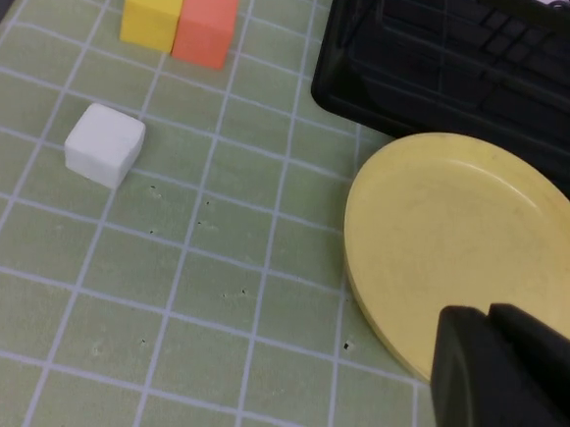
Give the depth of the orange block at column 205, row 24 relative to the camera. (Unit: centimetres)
39.3 cm.
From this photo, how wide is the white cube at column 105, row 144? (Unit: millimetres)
39 mm.
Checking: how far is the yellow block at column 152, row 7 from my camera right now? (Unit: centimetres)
38.7 cm.
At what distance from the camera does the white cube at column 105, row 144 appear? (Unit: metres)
0.335 m.
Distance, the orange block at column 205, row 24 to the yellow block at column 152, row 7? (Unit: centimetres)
3.6 cm.
